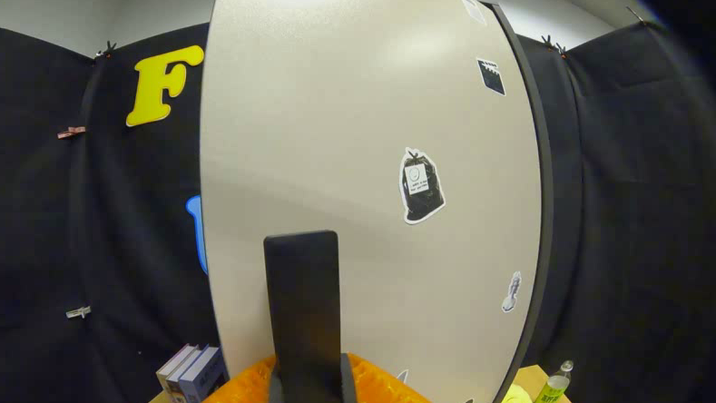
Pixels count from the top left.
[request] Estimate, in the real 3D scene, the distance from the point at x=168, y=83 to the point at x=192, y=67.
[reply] 3.7 in
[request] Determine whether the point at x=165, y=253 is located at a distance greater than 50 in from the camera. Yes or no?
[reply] No
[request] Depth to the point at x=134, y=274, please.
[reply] 26.7 in
